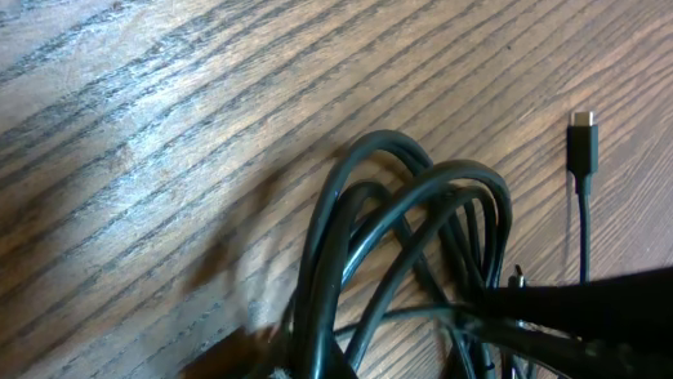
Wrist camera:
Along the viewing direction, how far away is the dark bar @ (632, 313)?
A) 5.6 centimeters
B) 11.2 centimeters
B
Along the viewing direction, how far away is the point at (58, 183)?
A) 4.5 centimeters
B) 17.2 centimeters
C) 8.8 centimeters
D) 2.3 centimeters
C
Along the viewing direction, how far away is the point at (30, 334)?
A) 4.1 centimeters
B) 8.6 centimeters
B
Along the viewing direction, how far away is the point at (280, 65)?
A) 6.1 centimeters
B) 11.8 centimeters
B
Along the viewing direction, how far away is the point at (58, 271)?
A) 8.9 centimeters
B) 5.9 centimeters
A
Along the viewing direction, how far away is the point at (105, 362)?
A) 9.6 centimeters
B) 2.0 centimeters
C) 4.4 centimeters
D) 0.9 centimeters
A
